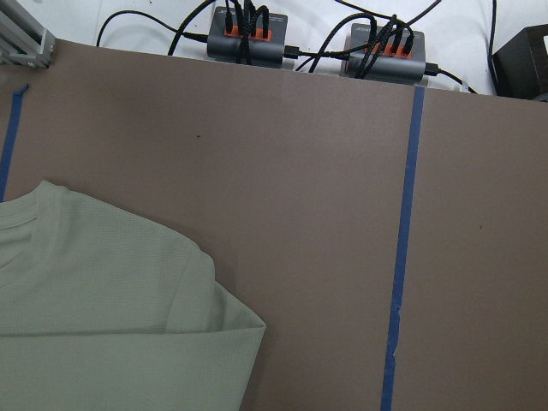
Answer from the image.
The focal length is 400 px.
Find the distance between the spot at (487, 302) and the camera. 0.383 m
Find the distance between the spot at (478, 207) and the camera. 0.393 m
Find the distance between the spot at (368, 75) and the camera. 0.492 m
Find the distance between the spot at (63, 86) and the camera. 0.400 m
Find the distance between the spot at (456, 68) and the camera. 0.511 m
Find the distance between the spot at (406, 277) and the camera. 0.385 m
